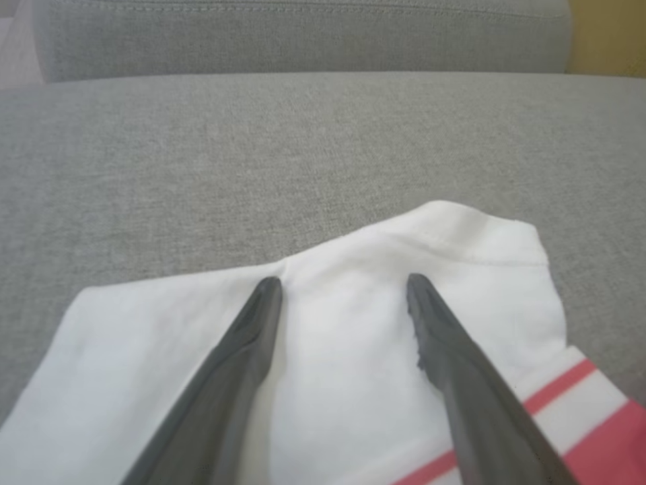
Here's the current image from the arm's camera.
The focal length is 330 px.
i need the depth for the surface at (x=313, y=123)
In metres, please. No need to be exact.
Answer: Around 0.14 m
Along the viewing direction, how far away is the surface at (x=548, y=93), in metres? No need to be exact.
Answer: Around 0.17 m
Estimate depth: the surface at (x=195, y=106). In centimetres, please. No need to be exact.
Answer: Around 14 cm
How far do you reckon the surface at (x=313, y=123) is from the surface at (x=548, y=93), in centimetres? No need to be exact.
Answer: Around 13 cm
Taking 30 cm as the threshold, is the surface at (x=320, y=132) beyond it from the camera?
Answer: No
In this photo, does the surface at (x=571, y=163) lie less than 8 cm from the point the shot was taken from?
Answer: No
